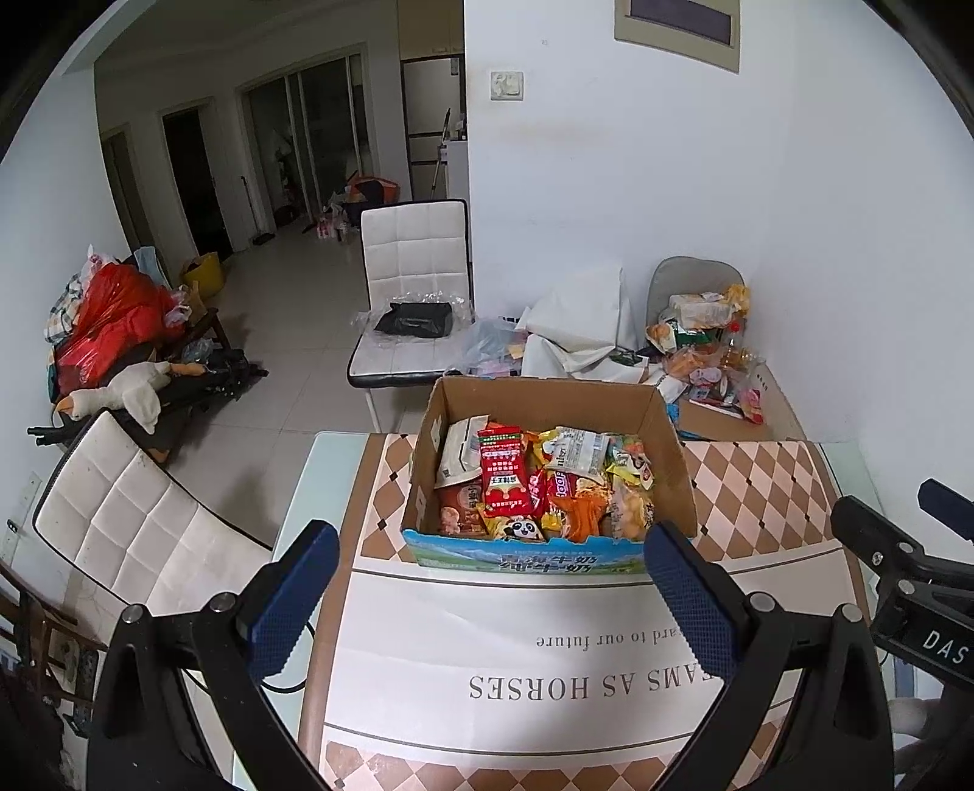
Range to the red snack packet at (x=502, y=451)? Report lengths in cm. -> Approximately 54.1 cm.
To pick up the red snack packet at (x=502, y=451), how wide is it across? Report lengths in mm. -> Probably around 61 mm.
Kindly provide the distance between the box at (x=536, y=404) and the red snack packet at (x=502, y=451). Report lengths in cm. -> Just about 9.4 cm.
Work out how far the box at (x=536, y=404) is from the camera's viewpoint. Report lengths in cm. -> About 57.5 cm.
